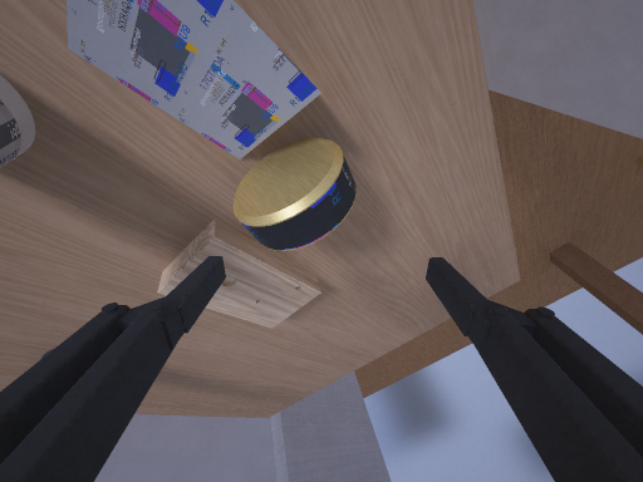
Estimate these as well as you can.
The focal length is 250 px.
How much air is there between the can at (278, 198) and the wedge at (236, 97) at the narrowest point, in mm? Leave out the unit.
10
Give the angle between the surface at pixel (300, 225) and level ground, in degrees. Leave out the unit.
2
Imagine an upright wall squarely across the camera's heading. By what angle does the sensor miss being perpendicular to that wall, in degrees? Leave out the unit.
45
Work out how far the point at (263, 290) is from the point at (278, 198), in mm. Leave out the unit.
146
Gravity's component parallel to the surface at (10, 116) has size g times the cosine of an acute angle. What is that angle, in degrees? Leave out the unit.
1
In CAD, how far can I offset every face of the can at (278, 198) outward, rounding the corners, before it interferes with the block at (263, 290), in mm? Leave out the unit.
36
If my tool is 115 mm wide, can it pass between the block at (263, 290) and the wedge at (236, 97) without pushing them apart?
no
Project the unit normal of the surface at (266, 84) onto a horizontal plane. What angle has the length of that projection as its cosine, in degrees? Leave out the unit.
55
